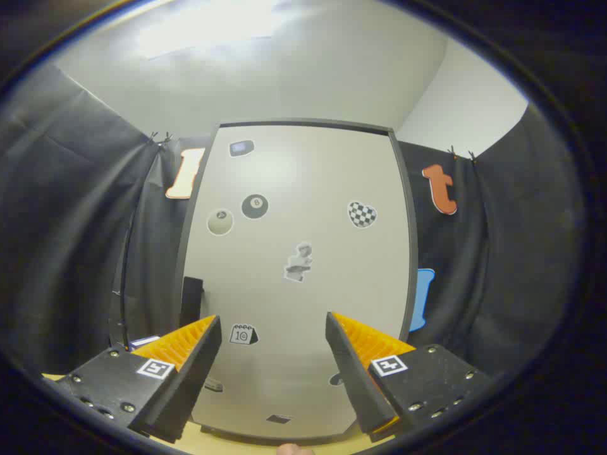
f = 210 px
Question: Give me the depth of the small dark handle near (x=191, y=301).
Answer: Approx. 243mm

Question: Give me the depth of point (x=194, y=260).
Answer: Approx. 286mm

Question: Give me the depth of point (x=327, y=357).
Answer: Approx. 247mm

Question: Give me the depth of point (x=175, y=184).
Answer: Approx. 846mm

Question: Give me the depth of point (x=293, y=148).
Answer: Approx. 360mm

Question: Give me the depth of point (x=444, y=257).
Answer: Approx. 800mm

